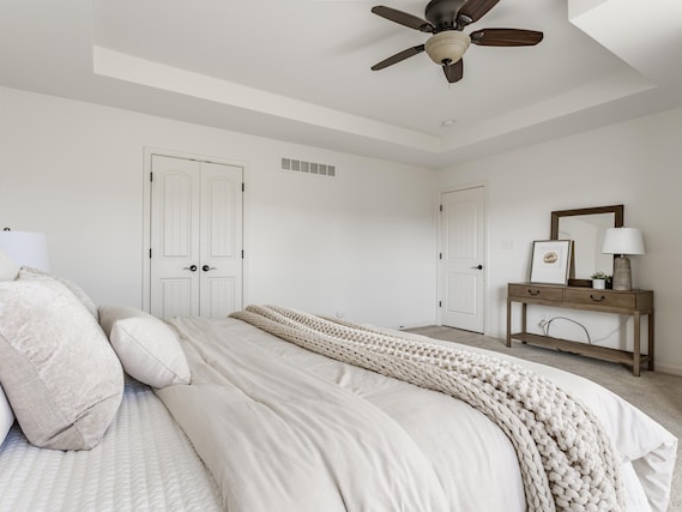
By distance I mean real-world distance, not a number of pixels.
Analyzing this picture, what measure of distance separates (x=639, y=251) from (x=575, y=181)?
1.03m

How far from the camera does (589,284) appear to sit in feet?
13.1

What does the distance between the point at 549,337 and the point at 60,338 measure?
15.0 ft

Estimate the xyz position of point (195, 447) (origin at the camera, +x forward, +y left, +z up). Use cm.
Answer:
(85, 32, -42)

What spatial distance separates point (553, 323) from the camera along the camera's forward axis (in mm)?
4380

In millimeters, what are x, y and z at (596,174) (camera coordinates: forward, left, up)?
(4027, -2659, 850)

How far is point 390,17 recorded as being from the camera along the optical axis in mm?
2212

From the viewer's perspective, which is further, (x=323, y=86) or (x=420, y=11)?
(x=323, y=86)

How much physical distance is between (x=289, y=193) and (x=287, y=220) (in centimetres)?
31

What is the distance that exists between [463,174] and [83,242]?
4.55 meters

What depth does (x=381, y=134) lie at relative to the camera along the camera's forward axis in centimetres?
440

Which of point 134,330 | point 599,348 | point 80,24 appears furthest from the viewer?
point 599,348

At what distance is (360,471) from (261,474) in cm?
20

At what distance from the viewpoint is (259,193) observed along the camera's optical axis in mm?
4333

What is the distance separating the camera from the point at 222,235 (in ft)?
13.4

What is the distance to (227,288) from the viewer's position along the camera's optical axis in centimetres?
413

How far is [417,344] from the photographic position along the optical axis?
1486 mm

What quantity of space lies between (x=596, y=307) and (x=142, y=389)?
391cm

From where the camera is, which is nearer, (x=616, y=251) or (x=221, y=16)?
(x=221, y=16)

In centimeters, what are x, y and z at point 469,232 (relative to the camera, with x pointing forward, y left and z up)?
(529, -175, 33)

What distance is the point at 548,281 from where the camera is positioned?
4.32 metres

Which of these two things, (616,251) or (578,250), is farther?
(578,250)

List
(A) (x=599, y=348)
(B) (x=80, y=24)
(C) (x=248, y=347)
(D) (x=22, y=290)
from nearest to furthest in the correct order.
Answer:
(D) (x=22, y=290) → (C) (x=248, y=347) → (B) (x=80, y=24) → (A) (x=599, y=348)
